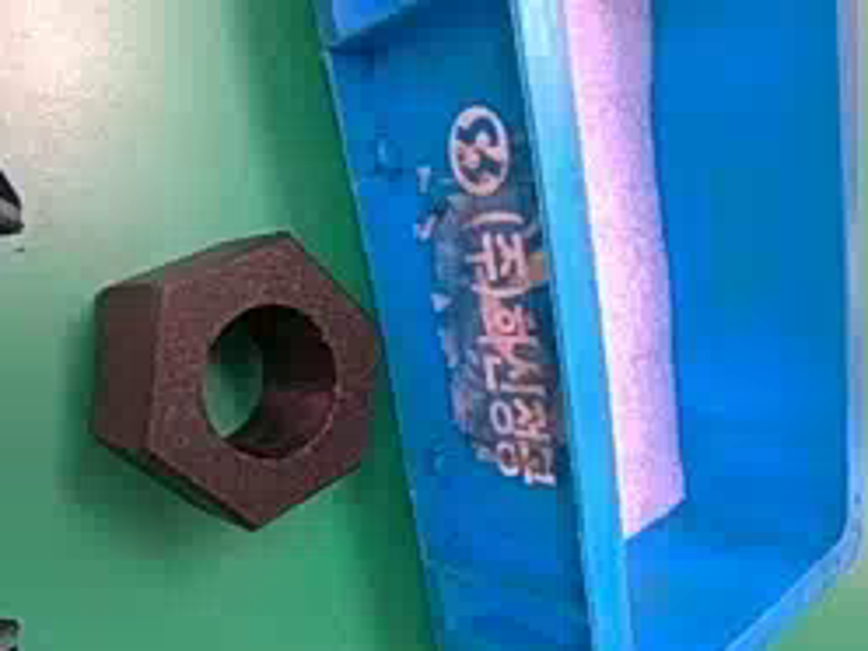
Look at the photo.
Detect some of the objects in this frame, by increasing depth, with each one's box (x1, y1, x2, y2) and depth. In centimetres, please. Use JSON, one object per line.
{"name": "black hexagonal nut", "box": [94, 234, 378, 528], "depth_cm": 26.7}
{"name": "white paper piece", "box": [564, 0, 686, 536], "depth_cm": 38.3}

